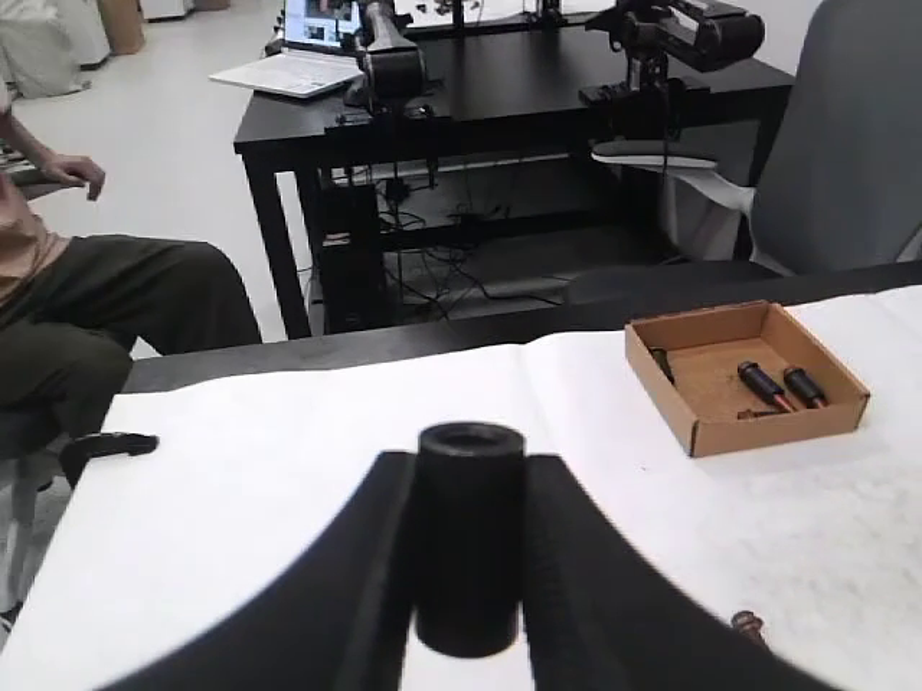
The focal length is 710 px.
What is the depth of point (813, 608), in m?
0.473
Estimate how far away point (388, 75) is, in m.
1.119
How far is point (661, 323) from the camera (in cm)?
70.6
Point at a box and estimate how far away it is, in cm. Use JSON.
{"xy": [706, 341], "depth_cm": 72.3}
